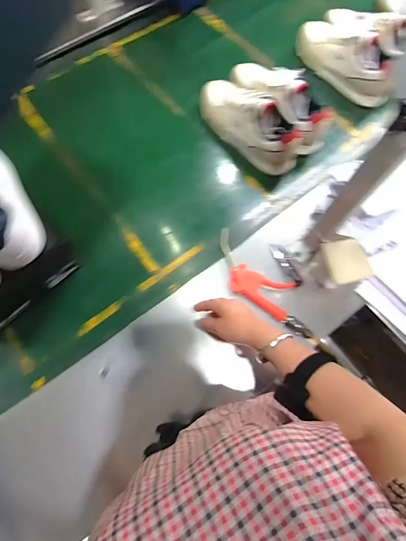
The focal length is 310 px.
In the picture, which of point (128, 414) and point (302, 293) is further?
point (302, 293)

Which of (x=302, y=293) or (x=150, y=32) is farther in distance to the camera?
(x=150, y=32)

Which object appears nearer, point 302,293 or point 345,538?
point 345,538

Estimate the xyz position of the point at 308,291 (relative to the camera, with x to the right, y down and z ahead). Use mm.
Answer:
(211, 41, 640)

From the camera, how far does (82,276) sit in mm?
671

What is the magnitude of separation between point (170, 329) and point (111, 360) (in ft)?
0.390

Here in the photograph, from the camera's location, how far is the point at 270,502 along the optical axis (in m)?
0.215

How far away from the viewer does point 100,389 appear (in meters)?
0.556

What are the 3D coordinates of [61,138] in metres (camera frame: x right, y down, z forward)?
(-0.352, -0.329, 0.761)

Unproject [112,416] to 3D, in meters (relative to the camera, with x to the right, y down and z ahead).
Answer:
(-0.160, 0.255, 0.556)

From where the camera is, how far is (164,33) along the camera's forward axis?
90.0cm

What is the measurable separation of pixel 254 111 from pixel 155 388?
0.591 meters

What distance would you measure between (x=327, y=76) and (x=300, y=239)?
48.5 cm

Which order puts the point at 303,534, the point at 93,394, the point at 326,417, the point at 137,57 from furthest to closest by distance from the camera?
1. the point at 137,57
2. the point at 93,394
3. the point at 326,417
4. the point at 303,534

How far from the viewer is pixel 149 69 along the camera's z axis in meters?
0.885

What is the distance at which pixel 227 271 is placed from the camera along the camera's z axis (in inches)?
24.81

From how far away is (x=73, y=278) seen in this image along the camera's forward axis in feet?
2.180

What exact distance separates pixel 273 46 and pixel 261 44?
5.2cm

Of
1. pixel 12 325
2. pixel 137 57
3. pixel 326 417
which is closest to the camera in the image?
pixel 326 417

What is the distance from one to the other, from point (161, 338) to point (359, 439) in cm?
35.8

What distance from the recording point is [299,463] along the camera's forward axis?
236mm

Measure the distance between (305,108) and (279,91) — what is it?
7.8 cm

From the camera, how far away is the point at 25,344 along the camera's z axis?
0.629 meters
